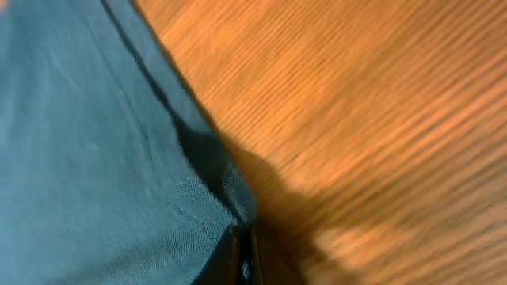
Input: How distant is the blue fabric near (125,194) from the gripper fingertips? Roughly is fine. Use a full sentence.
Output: The blue fabric lies roughly 3 in from the fingertips.
